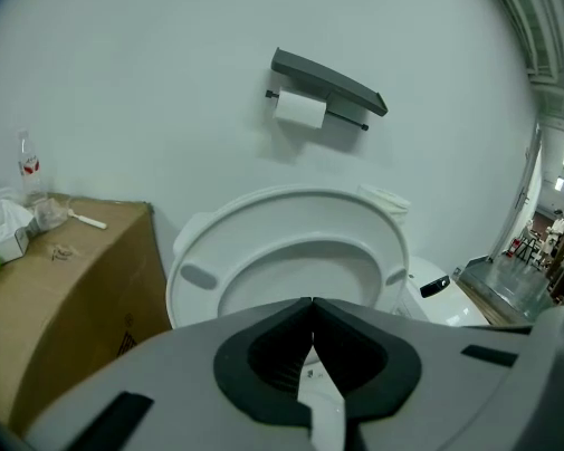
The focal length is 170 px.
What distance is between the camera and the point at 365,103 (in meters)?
0.30

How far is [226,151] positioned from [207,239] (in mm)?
301

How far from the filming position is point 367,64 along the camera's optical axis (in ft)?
1.01

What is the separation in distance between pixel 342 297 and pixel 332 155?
0.37m

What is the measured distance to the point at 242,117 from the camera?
1.189ft

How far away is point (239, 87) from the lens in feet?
1.06

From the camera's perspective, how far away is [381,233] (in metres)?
0.21

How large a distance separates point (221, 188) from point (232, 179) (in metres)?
0.04

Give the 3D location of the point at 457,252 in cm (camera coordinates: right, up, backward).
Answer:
(130.6, -23.6, -87.5)

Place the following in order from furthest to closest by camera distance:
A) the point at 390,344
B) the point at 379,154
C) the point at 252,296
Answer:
the point at 379,154 > the point at 252,296 > the point at 390,344

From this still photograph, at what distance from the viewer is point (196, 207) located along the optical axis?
45.6 centimetres

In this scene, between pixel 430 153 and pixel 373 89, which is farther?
pixel 430 153

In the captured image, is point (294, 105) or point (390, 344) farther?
point (294, 105)

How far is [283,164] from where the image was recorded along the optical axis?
1.424 ft

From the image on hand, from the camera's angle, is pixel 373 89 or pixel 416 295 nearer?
pixel 373 89

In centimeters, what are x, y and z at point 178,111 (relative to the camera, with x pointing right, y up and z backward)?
(-25.6, 26.4, -32.9)

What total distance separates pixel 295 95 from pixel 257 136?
0.14 m

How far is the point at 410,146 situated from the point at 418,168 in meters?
0.10

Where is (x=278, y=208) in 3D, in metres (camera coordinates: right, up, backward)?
(-0.004, 0.018, -0.176)

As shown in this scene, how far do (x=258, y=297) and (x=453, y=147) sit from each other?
907 mm

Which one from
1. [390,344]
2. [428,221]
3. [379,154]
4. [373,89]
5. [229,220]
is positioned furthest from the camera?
[428,221]

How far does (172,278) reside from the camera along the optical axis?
18.8cm

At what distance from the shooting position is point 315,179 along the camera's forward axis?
46.5cm
